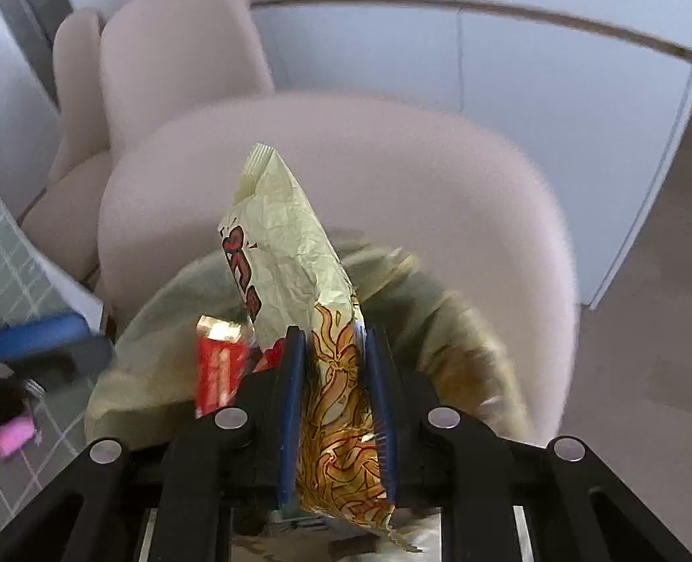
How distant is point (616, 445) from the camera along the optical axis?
812mm

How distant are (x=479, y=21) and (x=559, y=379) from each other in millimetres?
587

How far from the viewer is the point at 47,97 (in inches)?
63.38

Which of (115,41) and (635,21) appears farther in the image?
(115,41)

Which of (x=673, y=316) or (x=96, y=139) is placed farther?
(x=96, y=139)

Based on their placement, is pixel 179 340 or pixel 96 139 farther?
pixel 96 139

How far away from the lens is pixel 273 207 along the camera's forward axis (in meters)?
0.14

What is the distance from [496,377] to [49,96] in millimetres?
2369

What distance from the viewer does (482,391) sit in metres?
0.18

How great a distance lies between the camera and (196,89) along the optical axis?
71.9 centimetres

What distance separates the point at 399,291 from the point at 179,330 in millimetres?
140

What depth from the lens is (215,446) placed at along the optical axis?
7.2 cm

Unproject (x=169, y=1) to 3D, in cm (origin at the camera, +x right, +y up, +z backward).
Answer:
(-34.3, 53.3, -60.8)

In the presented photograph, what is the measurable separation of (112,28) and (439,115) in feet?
2.62

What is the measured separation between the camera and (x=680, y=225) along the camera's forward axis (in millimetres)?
1060

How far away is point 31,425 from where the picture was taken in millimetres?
253

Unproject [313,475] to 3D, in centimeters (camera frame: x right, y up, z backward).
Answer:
(-0.9, -5.5, -10.7)
